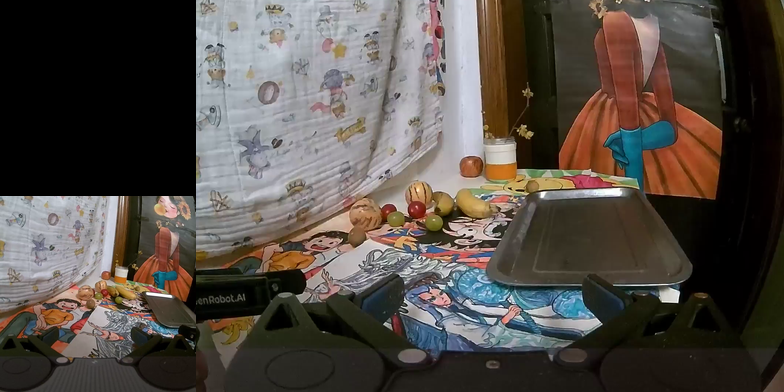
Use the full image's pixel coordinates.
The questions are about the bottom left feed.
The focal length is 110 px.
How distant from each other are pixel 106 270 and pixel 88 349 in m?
0.699

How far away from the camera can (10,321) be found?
178mm

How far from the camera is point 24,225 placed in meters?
0.154

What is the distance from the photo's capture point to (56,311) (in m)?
0.267

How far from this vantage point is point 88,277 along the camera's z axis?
1.991ft

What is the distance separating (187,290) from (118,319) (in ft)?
3.272

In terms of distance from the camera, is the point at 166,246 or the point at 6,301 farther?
the point at 166,246

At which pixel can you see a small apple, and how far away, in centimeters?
[106,275], 73.3 centimeters

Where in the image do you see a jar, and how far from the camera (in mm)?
[121, 275], 676 mm

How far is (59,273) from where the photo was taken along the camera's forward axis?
30.4 cm

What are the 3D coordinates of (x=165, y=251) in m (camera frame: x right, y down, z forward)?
(0.599, -0.384, 0.812)

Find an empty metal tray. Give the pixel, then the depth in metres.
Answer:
[172,313], 0.345 metres

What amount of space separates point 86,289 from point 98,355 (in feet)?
0.761

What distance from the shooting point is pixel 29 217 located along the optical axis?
155mm

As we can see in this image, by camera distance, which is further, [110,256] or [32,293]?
[110,256]

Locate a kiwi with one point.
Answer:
[91, 304]

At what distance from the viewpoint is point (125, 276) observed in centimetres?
68.2

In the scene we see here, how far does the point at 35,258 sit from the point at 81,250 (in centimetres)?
21.7

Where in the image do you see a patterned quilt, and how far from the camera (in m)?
(33, 249), 0.200 m

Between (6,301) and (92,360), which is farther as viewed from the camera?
(6,301)

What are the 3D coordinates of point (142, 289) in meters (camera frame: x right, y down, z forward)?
(0.273, -0.030, 0.645)
